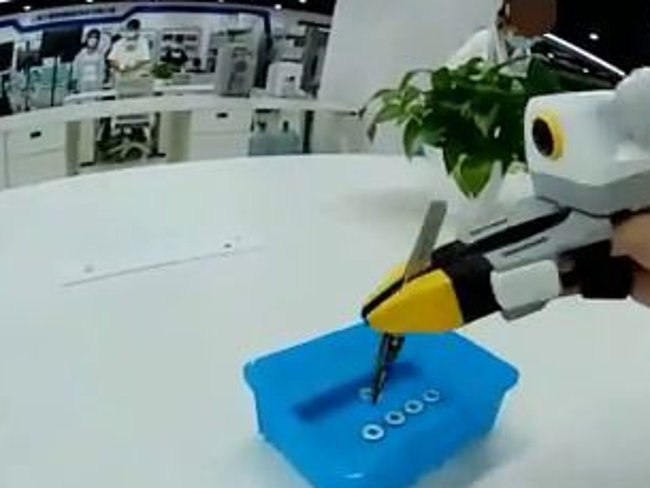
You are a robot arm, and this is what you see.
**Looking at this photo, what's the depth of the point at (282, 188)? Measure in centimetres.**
Looks like 91.5 cm.

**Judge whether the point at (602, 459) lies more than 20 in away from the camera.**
no

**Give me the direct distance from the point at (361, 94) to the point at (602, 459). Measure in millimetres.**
About 3107 mm.

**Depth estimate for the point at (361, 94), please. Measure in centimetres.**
It's roughly 311.8 cm from the lens.

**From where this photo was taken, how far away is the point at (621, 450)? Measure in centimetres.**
That's 27.6 cm.

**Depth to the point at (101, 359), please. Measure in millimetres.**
370 mm, roughly.

